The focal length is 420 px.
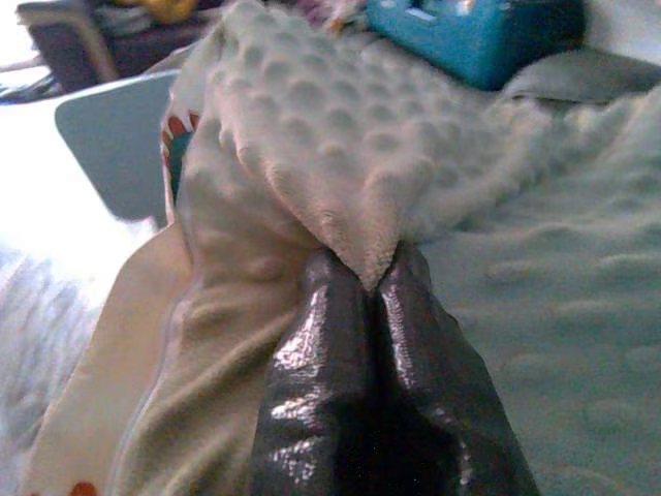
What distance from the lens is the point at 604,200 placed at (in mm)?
135

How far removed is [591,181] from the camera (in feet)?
0.48

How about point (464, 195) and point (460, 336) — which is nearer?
point (460, 336)

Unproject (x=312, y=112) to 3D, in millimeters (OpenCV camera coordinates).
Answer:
(-7, -40, 125)

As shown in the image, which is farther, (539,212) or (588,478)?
(539,212)

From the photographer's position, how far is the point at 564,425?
0.08 m

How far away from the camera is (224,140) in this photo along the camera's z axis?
0.410 feet

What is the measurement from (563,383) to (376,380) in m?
0.05

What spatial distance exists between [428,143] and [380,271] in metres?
0.06

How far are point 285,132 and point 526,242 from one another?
0.07 m

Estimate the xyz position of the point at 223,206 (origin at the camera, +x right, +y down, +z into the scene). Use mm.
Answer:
(-32, -12, 119)

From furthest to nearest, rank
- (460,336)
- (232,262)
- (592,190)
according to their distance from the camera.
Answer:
(592,190)
(232,262)
(460,336)

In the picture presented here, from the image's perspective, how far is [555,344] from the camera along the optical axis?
0.09 m

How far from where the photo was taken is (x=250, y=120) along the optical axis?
12.1 cm

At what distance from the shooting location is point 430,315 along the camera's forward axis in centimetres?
6.8

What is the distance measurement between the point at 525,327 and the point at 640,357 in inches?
0.96

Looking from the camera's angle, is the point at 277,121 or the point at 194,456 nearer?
the point at 194,456

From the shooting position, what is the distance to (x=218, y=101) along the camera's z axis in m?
0.14

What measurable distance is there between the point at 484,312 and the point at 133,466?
81mm

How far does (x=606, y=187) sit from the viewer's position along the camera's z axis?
141 millimetres

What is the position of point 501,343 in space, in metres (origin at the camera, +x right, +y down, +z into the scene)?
(0.038, 0.022, 0.097)

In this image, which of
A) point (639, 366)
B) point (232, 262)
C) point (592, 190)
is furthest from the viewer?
point (592, 190)

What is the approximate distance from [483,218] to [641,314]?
0.149 ft
